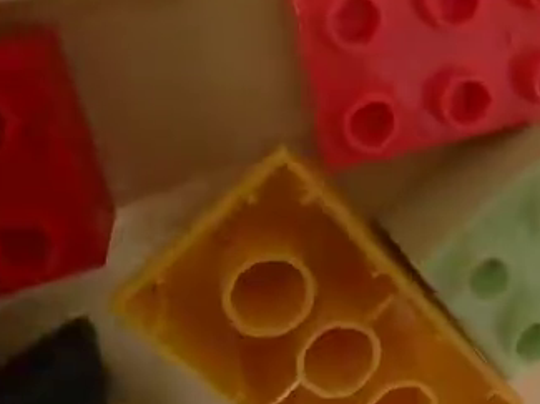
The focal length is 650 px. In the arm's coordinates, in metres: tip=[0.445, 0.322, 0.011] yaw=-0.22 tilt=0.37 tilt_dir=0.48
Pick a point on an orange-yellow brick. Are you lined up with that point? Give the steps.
Orange-yellow brick: pixel (323, 336)
Spot straight below the gripper: (349, 336)
Error right in the picture: about -0.004 m
Error up in the picture: about -0.002 m
Picture right, in the arm's axes = (cos(yaw), sin(yaw)) = (cos(-0.22), sin(-0.22)) = (0.976, -0.218)
Picture up, in the arm's axes = (-sin(yaw), cos(yaw)) = (0.218, 0.976)
Move = error right * picture right + error up * picture up = -0.004 * (0.976, -0.218) + (-0.002) * (0.218, 0.976) = (-0.004, -0.001) m
New position = tip + move = (0.445, 0.322) + (-0.004, -0.001) = (0.441, 0.321) m
Length of the move = sqrt((-0.004)^2 + (-0.001)^2) = 0.004 m
Lined up (within 0.02 m)? 0.004 < 0.02, so yes
